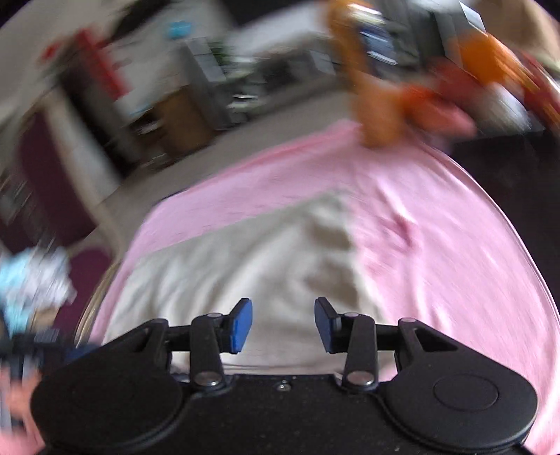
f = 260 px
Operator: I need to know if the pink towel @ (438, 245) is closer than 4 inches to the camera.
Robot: no
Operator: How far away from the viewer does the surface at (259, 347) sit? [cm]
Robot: I'd say 24.2 centimetres.
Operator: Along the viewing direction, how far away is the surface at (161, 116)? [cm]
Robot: Roughly 195.1 centimetres from the viewpoint.
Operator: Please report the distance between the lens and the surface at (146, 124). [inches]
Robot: About 80.3 inches from the camera.
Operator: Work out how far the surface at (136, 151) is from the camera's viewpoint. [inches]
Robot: 88.4 inches or so.
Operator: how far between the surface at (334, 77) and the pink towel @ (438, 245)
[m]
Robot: About 2.180 metres.
